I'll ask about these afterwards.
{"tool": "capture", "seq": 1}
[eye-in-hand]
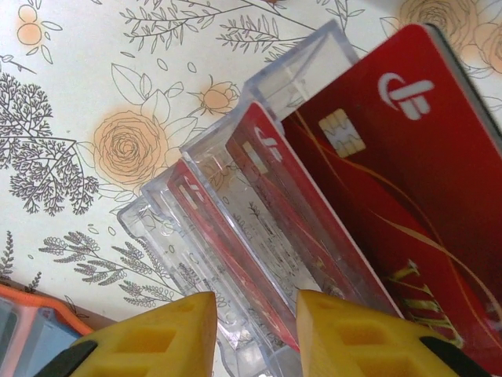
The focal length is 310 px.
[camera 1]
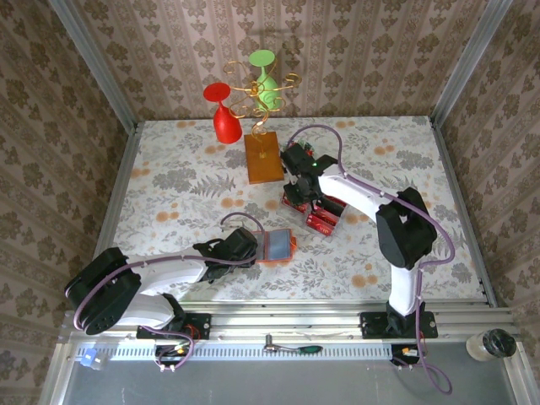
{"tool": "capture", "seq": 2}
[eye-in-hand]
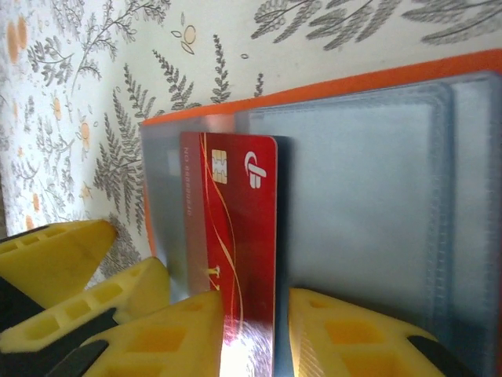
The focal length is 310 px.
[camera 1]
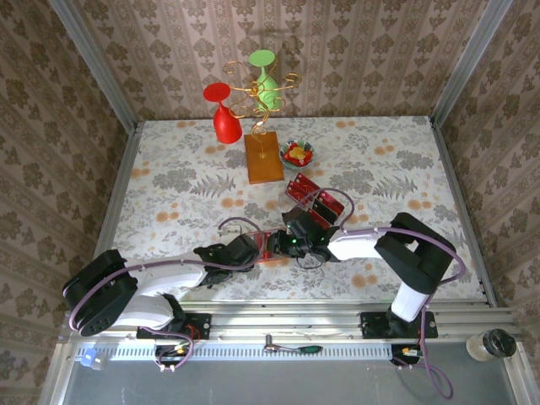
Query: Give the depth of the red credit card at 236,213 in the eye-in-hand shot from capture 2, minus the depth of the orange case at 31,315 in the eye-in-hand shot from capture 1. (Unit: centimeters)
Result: -6.4 centimetres
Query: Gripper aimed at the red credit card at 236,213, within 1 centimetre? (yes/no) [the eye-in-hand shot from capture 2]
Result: no
